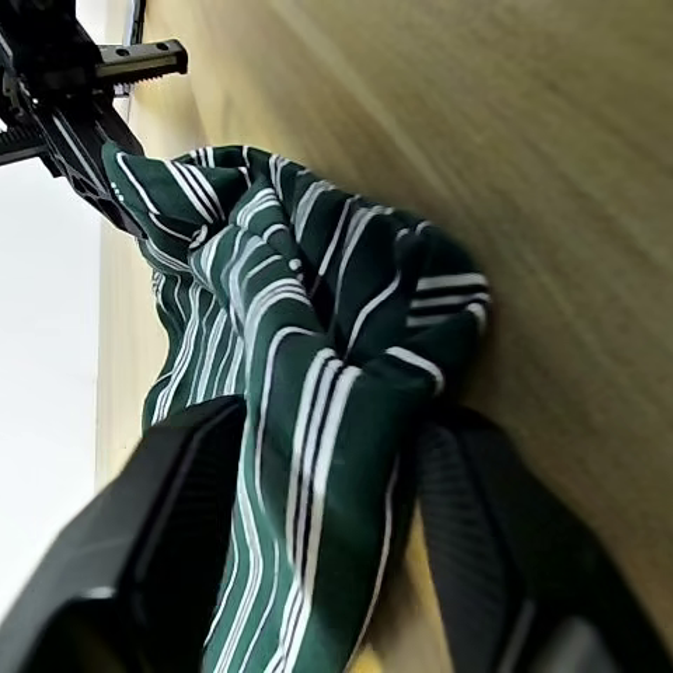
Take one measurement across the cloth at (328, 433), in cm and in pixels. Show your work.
Actual span ~ 14.1 cm
Opposite edges: (287, 160), (360, 641)
Apparent span = sqrt((360 - 287)**2 + (641 - 160)**2) = 487 px
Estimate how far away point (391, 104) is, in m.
0.113
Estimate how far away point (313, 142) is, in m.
0.148
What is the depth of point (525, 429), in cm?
7.7
